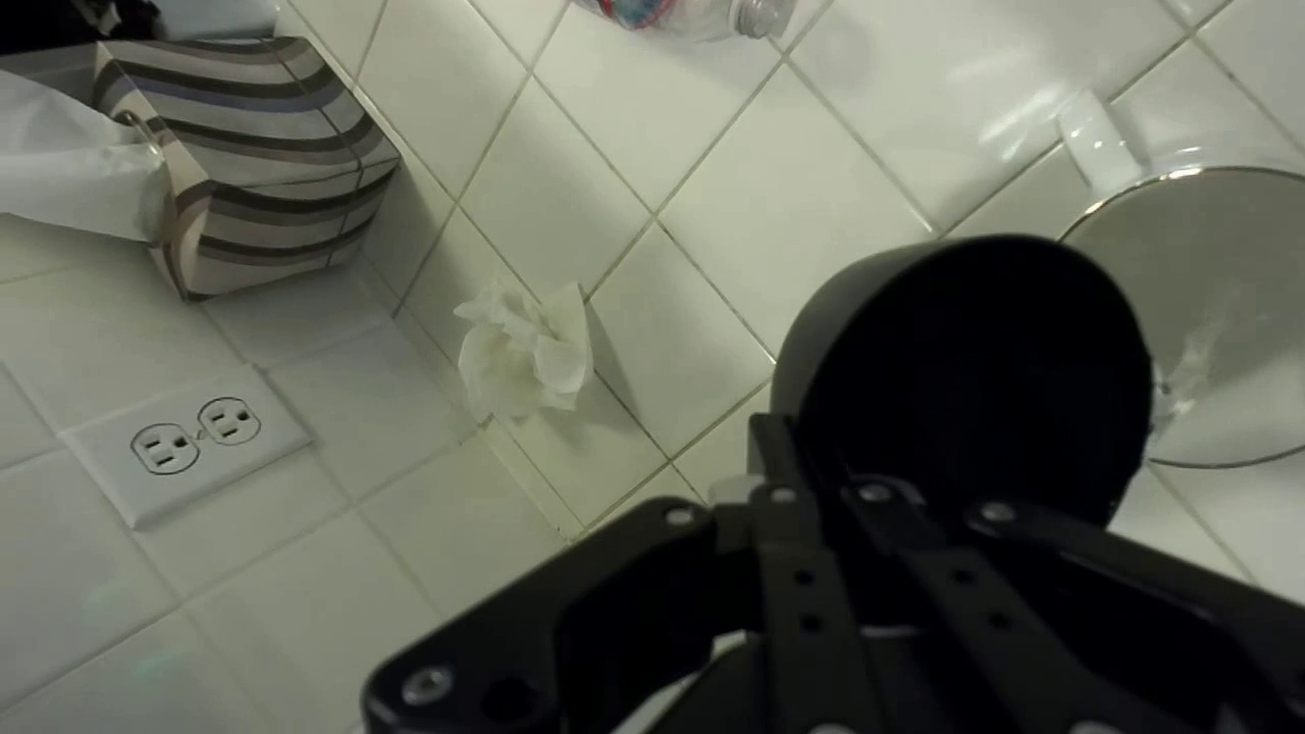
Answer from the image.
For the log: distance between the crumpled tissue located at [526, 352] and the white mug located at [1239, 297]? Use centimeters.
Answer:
37.3 cm or so.
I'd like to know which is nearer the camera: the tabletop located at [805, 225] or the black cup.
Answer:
The black cup is in front.
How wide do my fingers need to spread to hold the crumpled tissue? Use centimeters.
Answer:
Looks like 8.5 cm.
